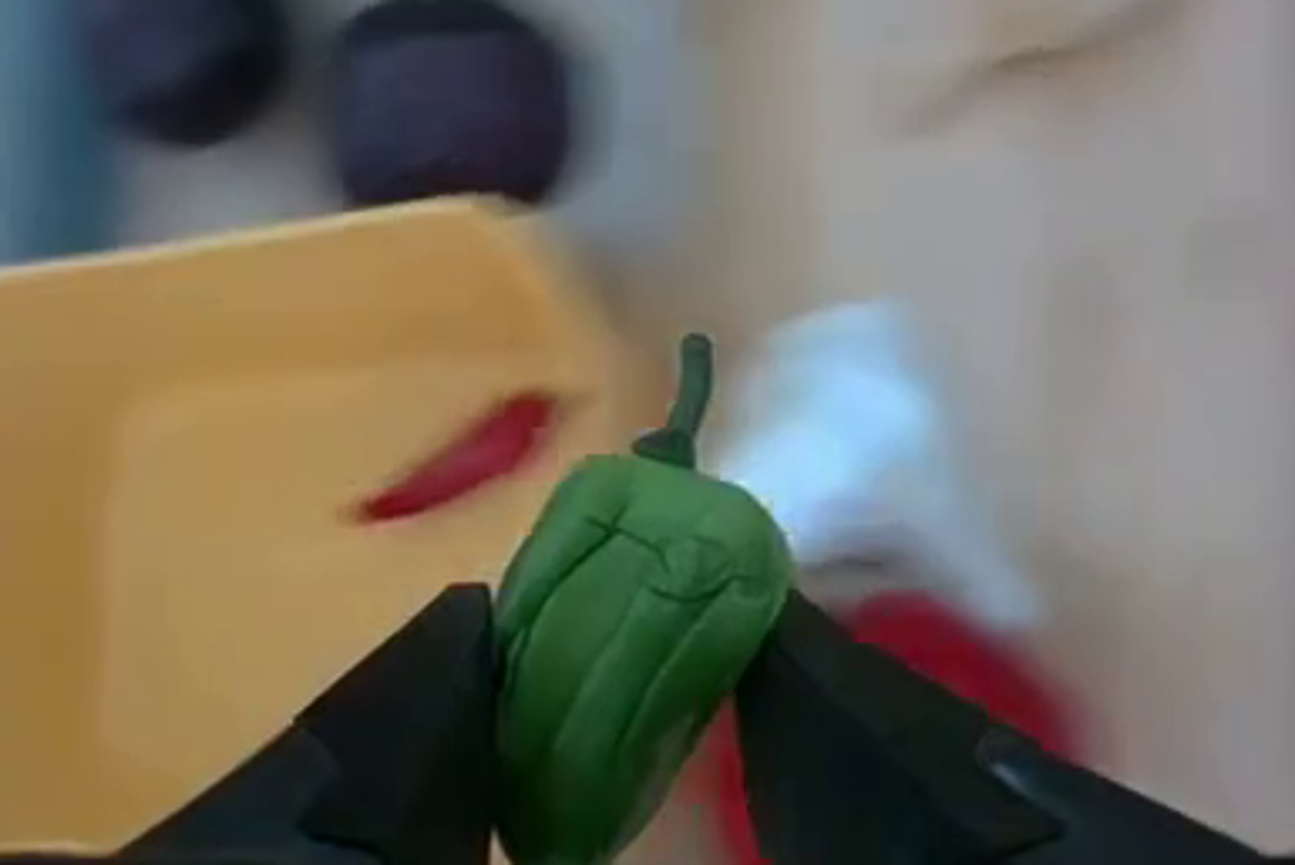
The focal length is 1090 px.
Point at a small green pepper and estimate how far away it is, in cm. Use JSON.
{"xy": [630, 644], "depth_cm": 9.0}
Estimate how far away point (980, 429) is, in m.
0.231
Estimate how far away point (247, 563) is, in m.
0.312
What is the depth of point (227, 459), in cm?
31.8
